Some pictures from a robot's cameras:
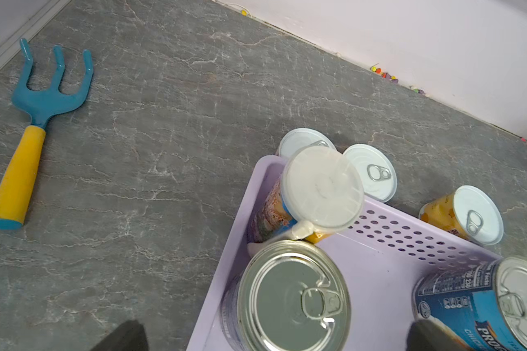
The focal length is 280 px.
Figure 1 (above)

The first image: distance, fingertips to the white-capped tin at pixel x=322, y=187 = 12.4 centimetres
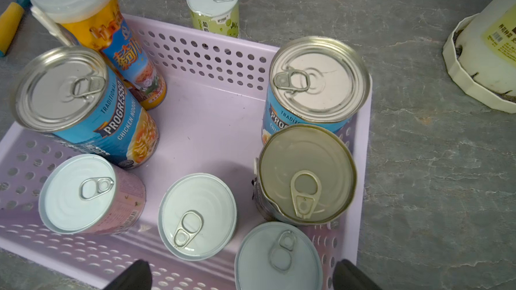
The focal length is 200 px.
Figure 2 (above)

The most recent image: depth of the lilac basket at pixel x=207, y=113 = 28.5 centimetres
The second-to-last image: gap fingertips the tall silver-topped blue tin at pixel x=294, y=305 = 10.0 centimetres
